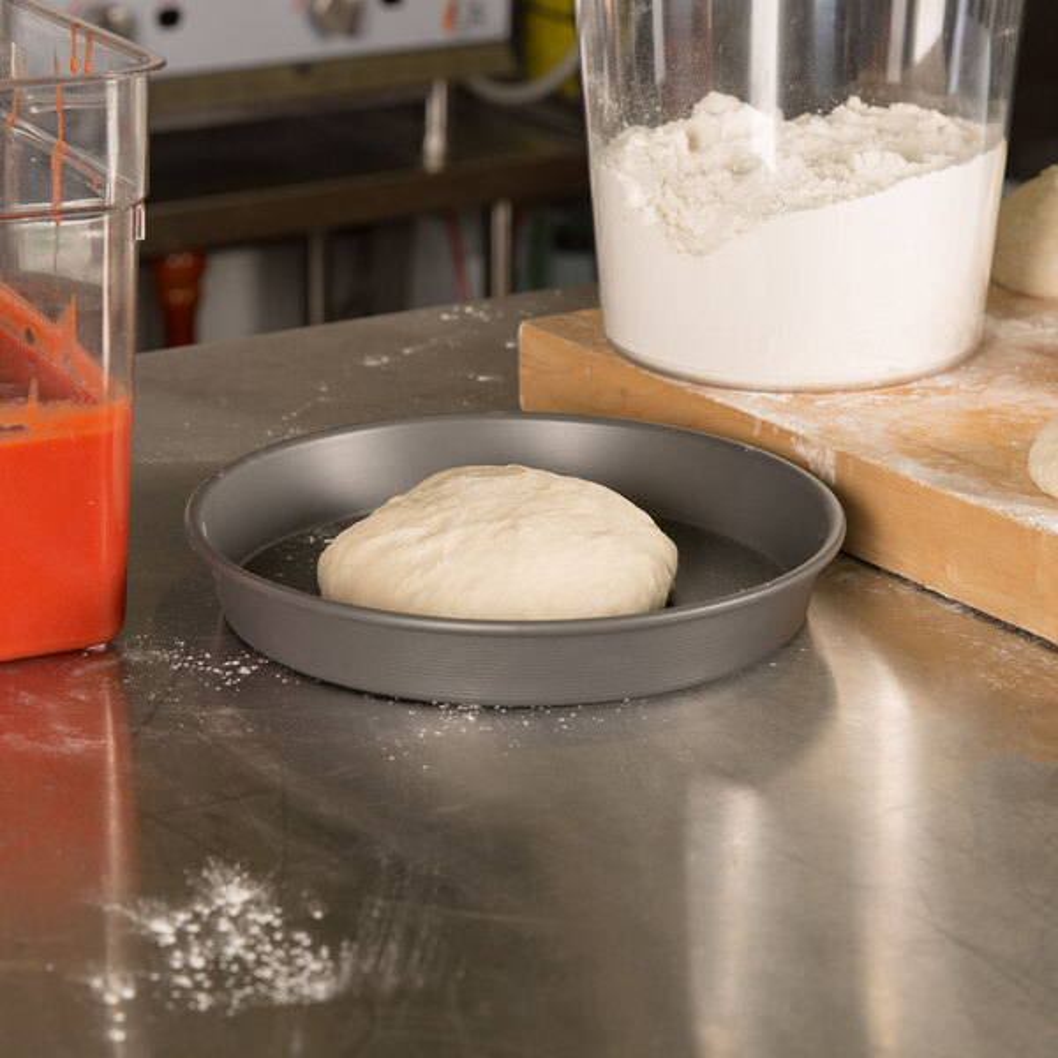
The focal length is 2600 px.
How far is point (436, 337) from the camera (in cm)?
142.0
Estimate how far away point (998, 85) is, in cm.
115.1
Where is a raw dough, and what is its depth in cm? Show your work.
Location: (501, 551)
Edge pixels: (321, 554), (674, 547)
Size in the image = sqrt((674 - 321)**2 + (554 - 547)**2) = 353 px
True size ~ 13.5 cm
Depth = focal length * true size / size in the image = 2600 * 13.5 / 353 = 99.4 cm
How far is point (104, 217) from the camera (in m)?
0.95
